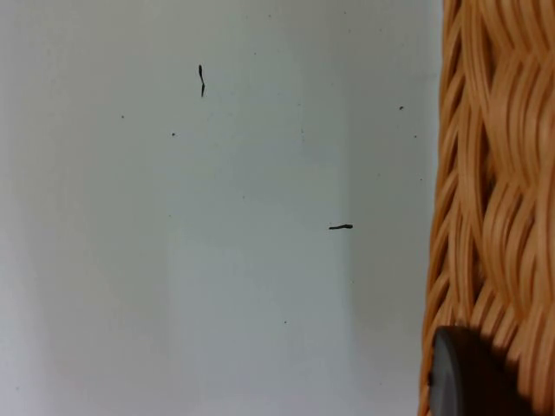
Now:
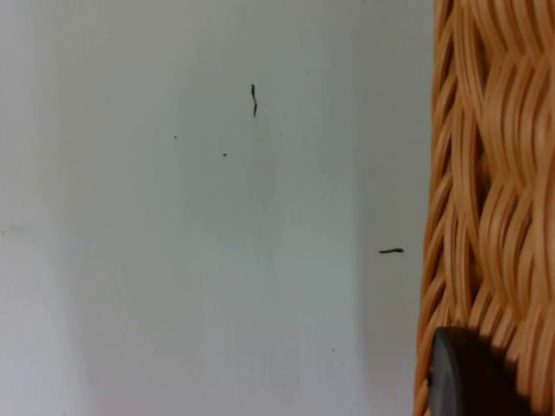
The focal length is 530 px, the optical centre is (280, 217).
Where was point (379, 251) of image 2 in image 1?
[329, 228]
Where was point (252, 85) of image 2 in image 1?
[200, 66]
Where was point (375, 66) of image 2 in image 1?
[320, 47]
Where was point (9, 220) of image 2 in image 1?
out of view
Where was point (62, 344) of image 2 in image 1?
[13, 320]
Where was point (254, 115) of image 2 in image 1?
[202, 96]
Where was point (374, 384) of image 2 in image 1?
[326, 355]
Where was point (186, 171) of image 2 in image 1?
[134, 149]
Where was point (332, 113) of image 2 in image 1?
[279, 94]
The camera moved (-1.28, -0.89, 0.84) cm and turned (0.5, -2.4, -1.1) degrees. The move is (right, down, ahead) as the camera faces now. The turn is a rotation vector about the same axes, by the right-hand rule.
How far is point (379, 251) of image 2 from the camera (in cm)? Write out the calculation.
Same point in image 1: (329, 228)
Lens distortion: small
Without the rotation = (329, 228) rotated by (-0.5, 2.4, 1.1) degrees = (351, 234)
Disparity in x = 351 - 379 = -28 px
Pixels from centre = 351 - 280 = 71 px
Depth = (focal length * move right - pixels from centre * move ahead) / disparity = (530 * (-1.28) - 71 * 0.84) / (-28) = (-678.4 - 59.64) / (-28) = -738.04 / (-28) = 26.4 cm
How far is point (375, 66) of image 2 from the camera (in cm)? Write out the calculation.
Same point in image 1: (320, 47)
Lens distortion: small
Without the rotation = (320, 47) rotated by (-0.5, 2.4, 1.1) degrees = (345, 52)
Disparity in x = 345 - 375 = -30 px
Pixels from centre = 345 - 280 = 65 px
Depth = (focal length * move right - pixels from centre * move ahead) / disparity = (530 * (-1.28) - 65 * 0.84) / (-30) = (-678.4 - 54.6) / (-30) = -733 / (-30) = 24.4 cm
